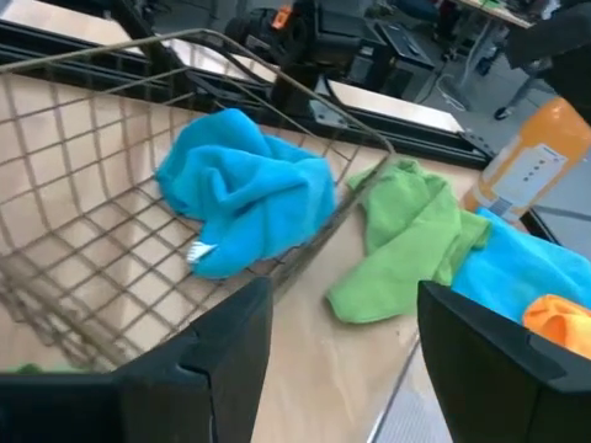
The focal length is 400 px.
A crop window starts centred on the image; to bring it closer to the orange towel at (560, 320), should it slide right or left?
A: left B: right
B: right

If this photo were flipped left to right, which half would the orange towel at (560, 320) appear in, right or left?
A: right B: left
B: left

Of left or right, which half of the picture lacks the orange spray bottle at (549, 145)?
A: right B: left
B: left

